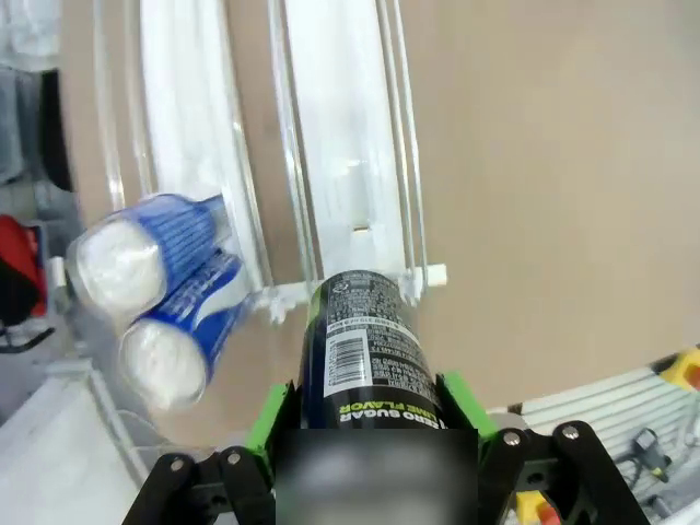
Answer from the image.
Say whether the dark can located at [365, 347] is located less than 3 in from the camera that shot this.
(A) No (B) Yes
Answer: (A)
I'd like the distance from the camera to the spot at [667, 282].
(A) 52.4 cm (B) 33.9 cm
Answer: (B)
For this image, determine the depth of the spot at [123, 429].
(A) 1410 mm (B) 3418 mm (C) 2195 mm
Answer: (A)
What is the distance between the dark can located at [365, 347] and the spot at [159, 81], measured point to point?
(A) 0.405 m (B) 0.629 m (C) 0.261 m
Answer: (C)
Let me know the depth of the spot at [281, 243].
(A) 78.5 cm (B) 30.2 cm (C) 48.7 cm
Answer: (B)
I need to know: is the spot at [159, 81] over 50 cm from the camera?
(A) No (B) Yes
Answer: (A)
